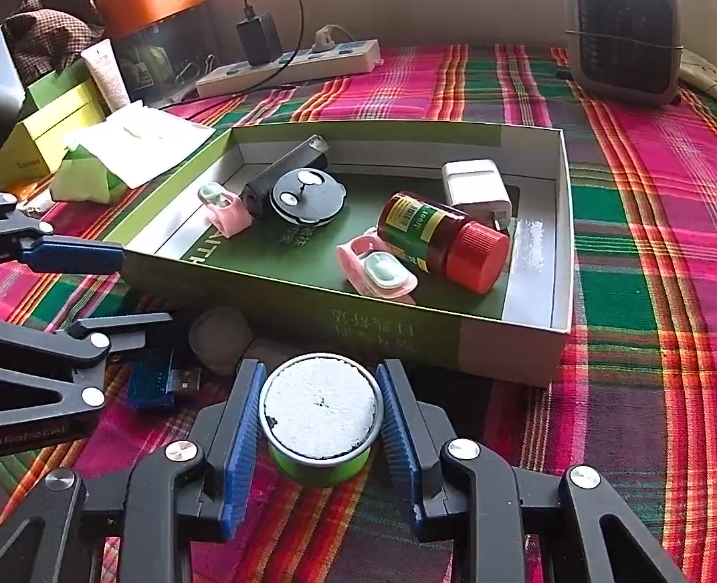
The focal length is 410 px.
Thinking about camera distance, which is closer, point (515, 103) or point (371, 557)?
point (371, 557)

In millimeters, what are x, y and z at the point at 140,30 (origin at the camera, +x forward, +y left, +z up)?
(500, 346, 424)

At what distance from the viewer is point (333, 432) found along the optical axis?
0.341ft

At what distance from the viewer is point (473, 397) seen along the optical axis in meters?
0.15

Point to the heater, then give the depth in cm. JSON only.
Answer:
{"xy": [624, 27], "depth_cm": 25.6}

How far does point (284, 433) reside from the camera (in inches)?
4.05

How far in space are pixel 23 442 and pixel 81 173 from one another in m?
0.32

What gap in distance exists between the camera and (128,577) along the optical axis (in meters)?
0.04

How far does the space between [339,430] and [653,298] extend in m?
0.16

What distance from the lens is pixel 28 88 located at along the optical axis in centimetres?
40.8

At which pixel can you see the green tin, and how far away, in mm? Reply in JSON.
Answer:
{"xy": [319, 422], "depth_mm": 105}

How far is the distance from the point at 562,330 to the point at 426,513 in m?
0.08

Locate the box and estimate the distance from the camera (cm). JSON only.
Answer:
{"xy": [508, 347], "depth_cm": 13.6}

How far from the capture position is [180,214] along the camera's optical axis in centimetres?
26.5

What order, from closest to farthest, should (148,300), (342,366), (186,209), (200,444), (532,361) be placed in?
(200,444), (342,366), (532,361), (148,300), (186,209)

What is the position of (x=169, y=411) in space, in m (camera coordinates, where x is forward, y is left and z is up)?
(0.168, 0.085, -0.056)

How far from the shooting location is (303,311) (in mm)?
165

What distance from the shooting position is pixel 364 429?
10.5 centimetres

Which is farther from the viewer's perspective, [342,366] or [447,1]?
[447,1]

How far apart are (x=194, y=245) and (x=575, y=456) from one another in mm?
240
